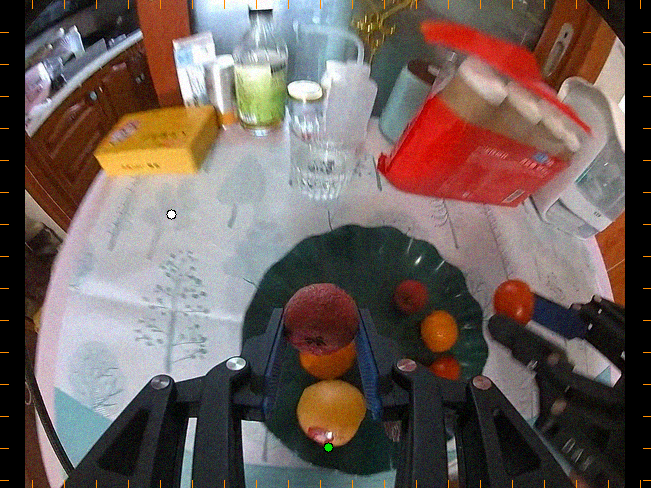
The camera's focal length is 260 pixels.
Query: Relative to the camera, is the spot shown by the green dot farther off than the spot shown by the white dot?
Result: nope
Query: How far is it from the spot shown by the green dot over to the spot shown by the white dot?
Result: Around 298 millimeters, point to point.
